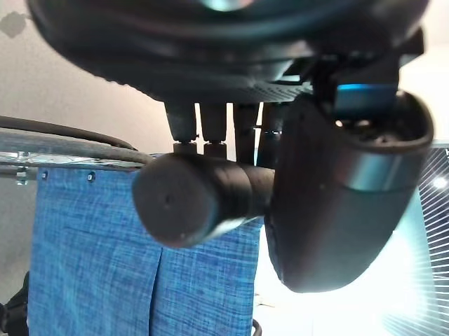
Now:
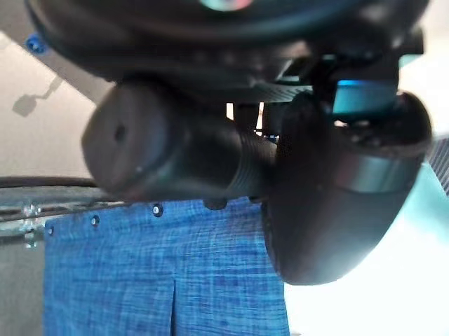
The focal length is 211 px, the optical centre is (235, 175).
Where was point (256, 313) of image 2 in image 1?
[228, 290]
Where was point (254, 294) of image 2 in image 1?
[229, 274]
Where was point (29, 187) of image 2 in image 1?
[21, 132]
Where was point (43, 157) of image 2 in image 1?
[27, 87]
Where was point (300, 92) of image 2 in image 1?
on the gripper
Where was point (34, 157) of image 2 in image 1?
[18, 85]
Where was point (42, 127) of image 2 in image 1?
[29, 53]
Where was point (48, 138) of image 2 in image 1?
[35, 66]
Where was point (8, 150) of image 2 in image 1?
out of view
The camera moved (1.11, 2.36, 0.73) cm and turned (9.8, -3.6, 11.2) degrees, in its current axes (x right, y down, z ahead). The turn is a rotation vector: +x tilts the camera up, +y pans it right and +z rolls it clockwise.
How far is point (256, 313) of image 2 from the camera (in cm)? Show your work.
Same point in image 1: (228, 290)
Lens distortion: small
With the camera's turn undone = (228, 290) rotated by (-9.8, 3.6, -11.2) degrees = (270, 340)
Shift in y = 340 − 313 = 27 px
Pixels from centre = 340 − 175 = 165 px
Depth = (focal length × move down − pixels from centre × move ahead) / shift = (211 × 2.36 − 165 × 0.73) / 27 = (497.96 − 120.45) / 27 = 377.51 / 27 = 14.0 cm
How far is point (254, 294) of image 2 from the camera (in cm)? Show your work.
Same point in image 1: (229, 274)
Lens distortion: small
With the camera's turn undone = (229, 274) rotated by (-9.8, 3.6, -11.2) degrees = (267, 320)
Shift in y = 320 − 294 = 26 px
Pixels from centre = 320 − 175 = 145 px
Depth = (focal length × move down − pixels from centre × move ahead) / shift = (211 × 2.36 − 145 × 0.73) / 26 = (497.96 − 105.85) / 26 = 392.11 / 26 = 15.1 cm
